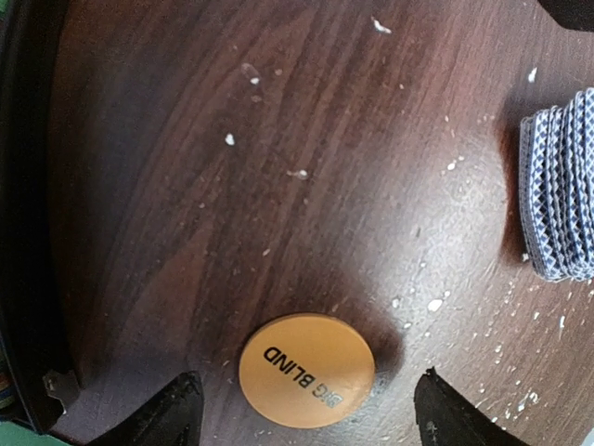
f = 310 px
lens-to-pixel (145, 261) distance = 9.9 cm
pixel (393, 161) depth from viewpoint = 9.9 cm
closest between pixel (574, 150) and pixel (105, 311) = pixel (574, 150)
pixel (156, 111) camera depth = 9.4 cm
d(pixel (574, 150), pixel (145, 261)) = 15.5 cm
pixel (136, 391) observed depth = 10.5 cm
